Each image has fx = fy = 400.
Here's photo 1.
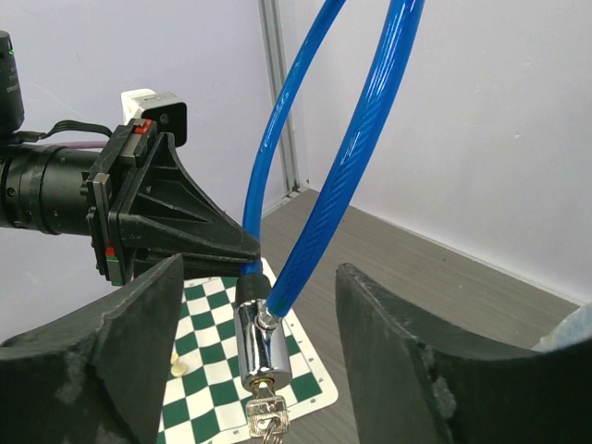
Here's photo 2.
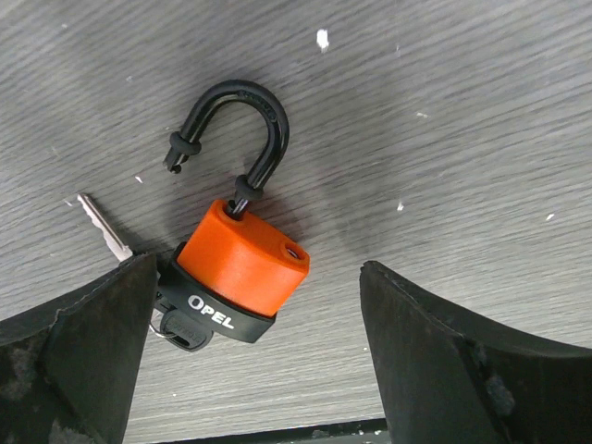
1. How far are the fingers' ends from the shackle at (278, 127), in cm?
About 5.4 cm.
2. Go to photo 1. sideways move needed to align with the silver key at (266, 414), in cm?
Right by 0.5 cm.
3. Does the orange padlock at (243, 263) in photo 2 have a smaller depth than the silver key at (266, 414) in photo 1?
Yes.
